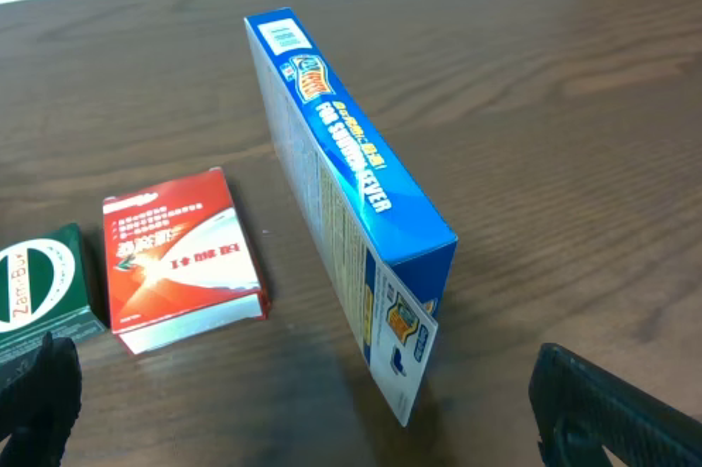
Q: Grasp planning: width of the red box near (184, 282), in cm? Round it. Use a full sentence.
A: The true width of the red box near (184, 282) is 7 cm.
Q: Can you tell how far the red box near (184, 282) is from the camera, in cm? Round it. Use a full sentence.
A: In this image, the depth of the red box near (184, 282) is roughly 22 cm.
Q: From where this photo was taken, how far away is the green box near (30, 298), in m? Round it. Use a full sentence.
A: The green box near (30, 298) appears at a camera distance of 0.23 m.
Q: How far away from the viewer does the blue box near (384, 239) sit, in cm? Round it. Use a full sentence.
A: The z-distance from the camera to the blue box near (384, 239) is 14 cm.
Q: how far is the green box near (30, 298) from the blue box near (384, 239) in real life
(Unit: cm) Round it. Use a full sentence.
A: The distance separating the blue box near (384, 239) and the green box near (30, 298) is roughly 18 cm.
